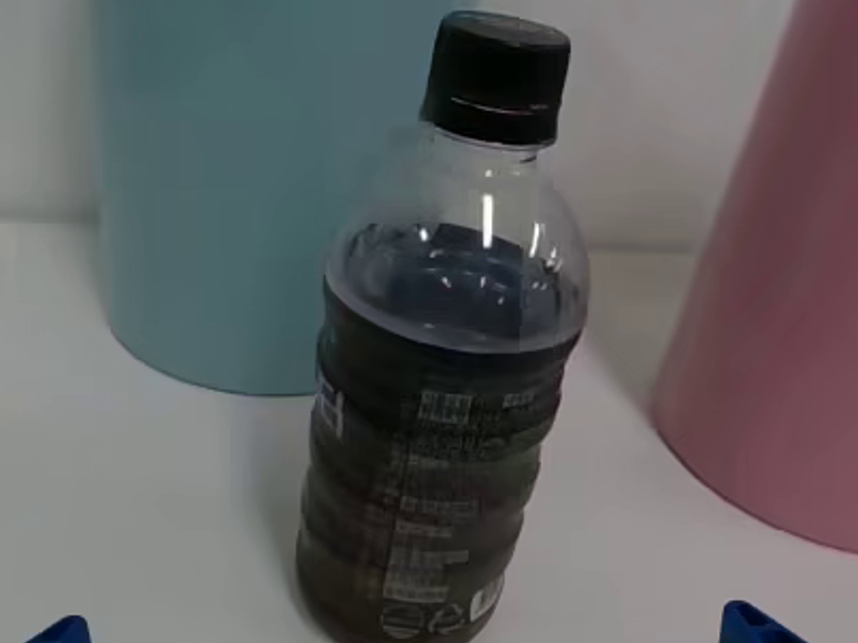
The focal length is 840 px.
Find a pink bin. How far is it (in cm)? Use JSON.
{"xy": [799, 363], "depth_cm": 31.1}
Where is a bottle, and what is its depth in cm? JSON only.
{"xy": [443, 348], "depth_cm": 19.4}
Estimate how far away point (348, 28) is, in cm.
28.1
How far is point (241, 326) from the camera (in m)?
0.34
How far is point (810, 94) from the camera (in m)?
0.29
